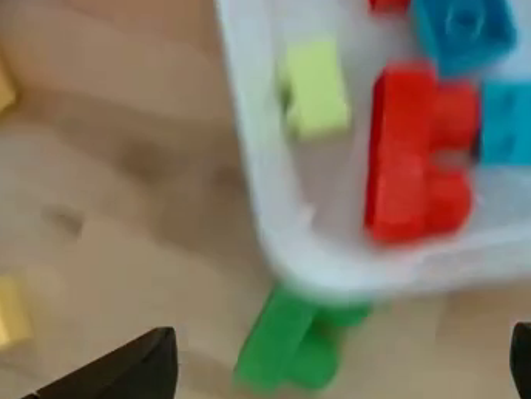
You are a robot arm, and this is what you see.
Q1. More than 0.04 metres wide: is that true of the small green brick at pixel (314,84)?
A1. no

Q2. Work out how long the small green brick at pixel (314,84) is.
A2. 0.033 metres

